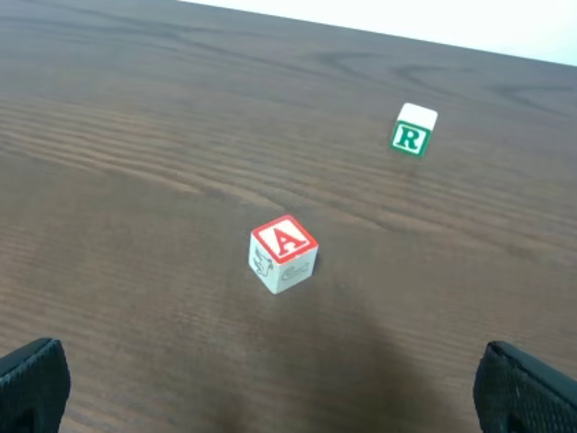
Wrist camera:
Question: In terms of distance to the camera, which is greater: point (496, 151) or point (338, 330)? Reply in plain English.
Answer: Between point (496, 151) and point (338, 330), the one lying at greater depth is point (496, 151).

Question: how far away is point (422, 331) from the camera in this shot
I need it in inches. Reply in plain English.
Answer: The range from the camera to point (422, 331) is 10.5 inches.

Question: Depth-wise, which is further back, point (319, 356) or point (466, 212)? Reply in plain English.
Answer: In terms of distance to the camera, between point (319, 356) and point (466, 212) the larger belongs to point (466, 212).

Question: What distance is point (14, 336) from the camera at? I need it in inches. Reply in plain English.
Answer: Point (14, 336) appears at a camera distance of 9.2 inches.

Question: Compute the depth of point (471, 369) in camera coordinates. I need it in inches. Reply in plain English.
Answer: Seen from the camera, point (471, 369) lies at a depth of 10.0 inches.

Question: How far apart are point (422, 331) and point (319, 356) in real space, point to point? I need it in inches. Reply in plain English.
Answer: A string stretched from point (422, 331) to point (319, 356) would measure 2.6 inches.

